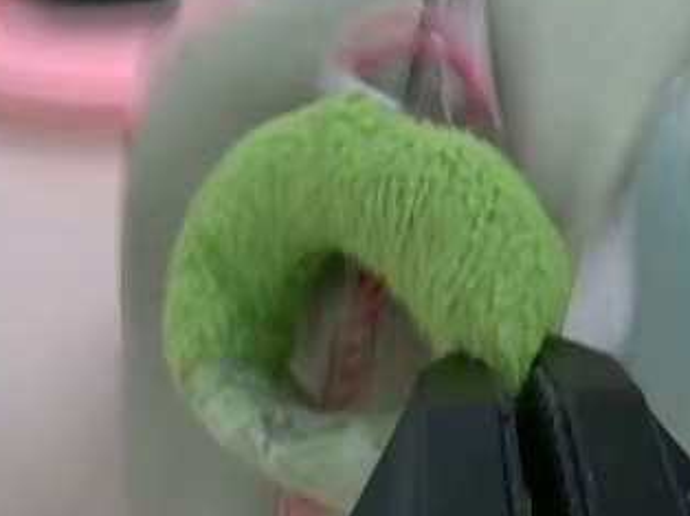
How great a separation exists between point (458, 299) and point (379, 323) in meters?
0.018

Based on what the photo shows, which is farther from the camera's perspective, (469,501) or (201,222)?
(201,222)

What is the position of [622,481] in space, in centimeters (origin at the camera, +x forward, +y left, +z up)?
(6.6, -2.2, -1.8)

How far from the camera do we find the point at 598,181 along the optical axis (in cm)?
11.9

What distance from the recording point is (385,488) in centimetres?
6.8

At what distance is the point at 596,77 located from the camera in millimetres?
122

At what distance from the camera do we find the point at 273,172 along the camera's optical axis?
108mm

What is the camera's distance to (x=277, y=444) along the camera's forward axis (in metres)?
0.112

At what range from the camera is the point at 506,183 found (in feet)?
0.313

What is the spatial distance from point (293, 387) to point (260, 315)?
0.035 ft

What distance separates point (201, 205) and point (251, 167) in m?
0.010

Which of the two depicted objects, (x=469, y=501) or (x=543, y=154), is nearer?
(x=469, y=501)

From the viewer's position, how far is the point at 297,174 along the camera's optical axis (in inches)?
4.19

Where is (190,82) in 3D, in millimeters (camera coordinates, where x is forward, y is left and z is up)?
(129, 22, 25)

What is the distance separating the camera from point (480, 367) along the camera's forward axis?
87mm

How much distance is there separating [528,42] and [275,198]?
4.3cm

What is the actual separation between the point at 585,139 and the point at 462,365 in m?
0.046

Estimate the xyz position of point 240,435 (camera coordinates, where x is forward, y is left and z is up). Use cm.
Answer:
(11.3, 1.3, -2.3)

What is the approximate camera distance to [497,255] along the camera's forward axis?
0.092 m

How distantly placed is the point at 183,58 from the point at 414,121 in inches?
1.71
